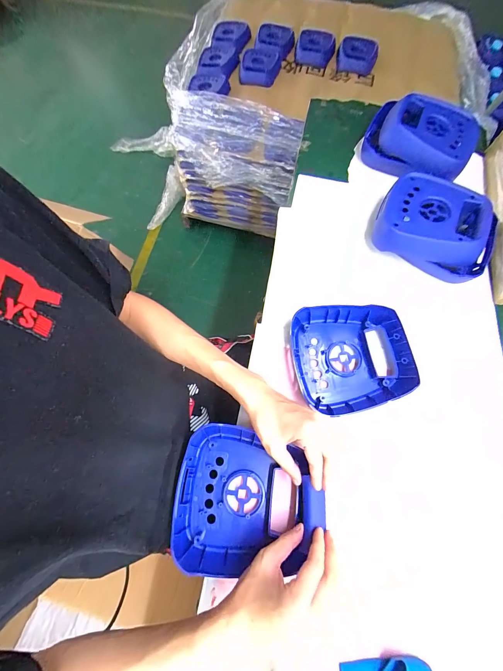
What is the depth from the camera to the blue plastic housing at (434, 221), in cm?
48.4
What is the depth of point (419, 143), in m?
0.547
